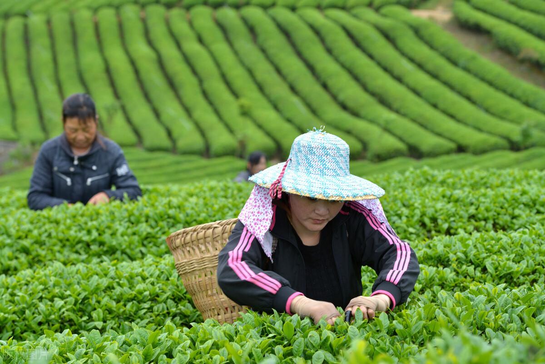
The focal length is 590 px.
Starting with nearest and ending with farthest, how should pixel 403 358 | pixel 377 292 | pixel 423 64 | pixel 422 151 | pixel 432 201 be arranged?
pixel 403 358 → pixel 377 292 → pixel 432 201 → pixel 422 151 → pixel 423 64

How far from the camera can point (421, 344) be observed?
7.79 ft

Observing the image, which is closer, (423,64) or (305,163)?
(305,163)

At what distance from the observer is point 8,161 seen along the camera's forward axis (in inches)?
1109

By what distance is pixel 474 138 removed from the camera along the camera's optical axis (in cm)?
2498

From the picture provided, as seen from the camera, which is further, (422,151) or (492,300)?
(422,151)

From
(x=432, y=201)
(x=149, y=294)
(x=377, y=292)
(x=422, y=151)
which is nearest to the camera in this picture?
(x=377, y=292)

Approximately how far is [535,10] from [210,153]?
19.5 meters

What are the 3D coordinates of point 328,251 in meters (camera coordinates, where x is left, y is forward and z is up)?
(-0.28, 2.99, -0.35)

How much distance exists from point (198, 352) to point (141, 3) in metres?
40.9

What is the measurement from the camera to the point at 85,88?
3406cm

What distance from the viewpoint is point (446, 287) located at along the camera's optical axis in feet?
12.1

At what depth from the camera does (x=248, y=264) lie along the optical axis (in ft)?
8.95

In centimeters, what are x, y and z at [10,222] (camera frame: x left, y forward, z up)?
(243, 550, -37)

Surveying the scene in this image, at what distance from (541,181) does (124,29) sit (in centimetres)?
3542

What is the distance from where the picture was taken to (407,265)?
2785mm

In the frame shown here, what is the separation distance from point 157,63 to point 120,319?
3307 centimetres

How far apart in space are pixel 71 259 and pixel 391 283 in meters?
3.21

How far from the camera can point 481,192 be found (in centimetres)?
580

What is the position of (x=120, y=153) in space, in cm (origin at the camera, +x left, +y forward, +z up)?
(157, 614, 30)

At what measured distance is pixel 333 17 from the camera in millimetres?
36469

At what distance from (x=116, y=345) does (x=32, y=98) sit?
3394cm

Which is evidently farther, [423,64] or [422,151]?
[423,64]
